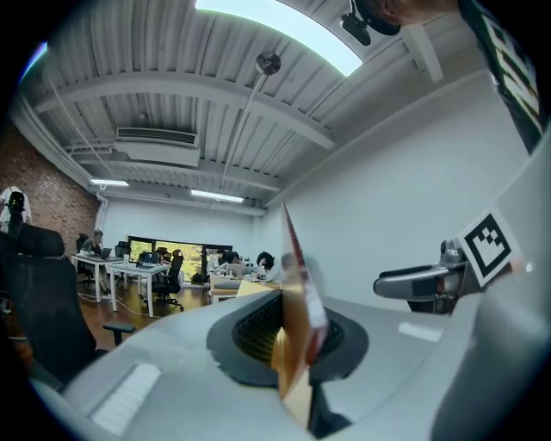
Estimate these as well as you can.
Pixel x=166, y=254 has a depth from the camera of 258.0 centimeters.
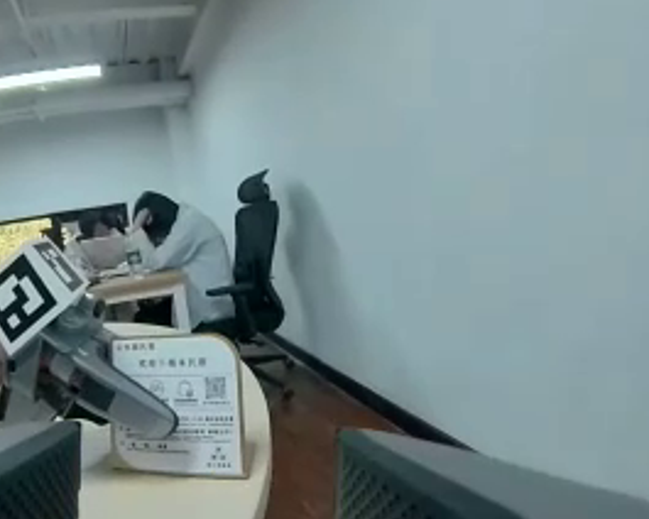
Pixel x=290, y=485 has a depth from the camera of 127.7 centimeters.
